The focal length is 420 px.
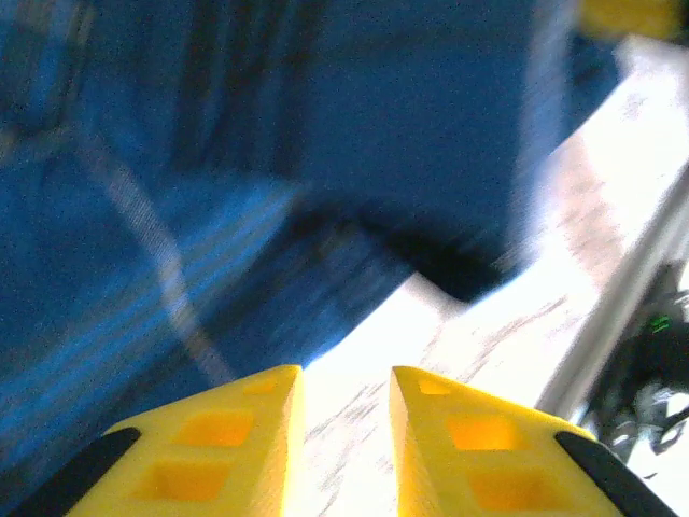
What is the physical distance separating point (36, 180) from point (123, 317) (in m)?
0.04

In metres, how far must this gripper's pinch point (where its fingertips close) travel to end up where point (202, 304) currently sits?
0.05

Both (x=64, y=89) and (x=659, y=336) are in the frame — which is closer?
(x=64, y=89)

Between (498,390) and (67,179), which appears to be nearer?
(67,179)

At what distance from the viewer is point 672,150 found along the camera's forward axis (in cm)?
41.6

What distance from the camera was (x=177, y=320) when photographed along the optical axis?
0.11 m

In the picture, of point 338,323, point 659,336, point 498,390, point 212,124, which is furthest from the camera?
point 659,336

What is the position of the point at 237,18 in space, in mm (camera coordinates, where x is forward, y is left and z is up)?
(122, 31, 70)

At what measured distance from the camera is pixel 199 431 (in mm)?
72

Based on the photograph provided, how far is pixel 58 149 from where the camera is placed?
0.300ft

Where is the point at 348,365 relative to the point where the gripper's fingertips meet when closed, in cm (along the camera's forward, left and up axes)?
(7.1, -0.1, -1.3)

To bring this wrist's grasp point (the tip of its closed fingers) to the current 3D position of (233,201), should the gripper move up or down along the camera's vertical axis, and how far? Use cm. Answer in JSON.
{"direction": "up", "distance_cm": 4.5}

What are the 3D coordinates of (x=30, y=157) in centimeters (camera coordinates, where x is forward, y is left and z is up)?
(8.8, 6.6, 2.1)

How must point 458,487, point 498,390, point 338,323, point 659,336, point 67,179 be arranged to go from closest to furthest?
point 458,487 → point 67,179 → point 338,323 → point 498,390 → point 659,336

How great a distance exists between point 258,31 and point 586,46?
9.32 inches

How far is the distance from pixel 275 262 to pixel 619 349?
0.32 meters

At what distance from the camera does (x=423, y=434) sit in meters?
0.07

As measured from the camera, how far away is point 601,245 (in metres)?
0.31

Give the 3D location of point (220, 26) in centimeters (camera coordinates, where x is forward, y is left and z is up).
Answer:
(12.1, 3.6, 6.7)

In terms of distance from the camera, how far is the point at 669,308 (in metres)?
0.37

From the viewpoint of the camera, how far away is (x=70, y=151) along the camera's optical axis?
0.304 ft

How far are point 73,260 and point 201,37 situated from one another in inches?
2.83

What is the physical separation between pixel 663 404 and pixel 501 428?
377mm

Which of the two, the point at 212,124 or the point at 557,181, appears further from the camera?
the point at 557,181

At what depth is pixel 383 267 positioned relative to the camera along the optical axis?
0.517 feet

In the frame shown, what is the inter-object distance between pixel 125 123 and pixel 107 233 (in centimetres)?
2.8

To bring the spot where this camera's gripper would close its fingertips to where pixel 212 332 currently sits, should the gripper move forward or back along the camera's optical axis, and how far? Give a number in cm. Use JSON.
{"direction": "forward", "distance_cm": 2.4}
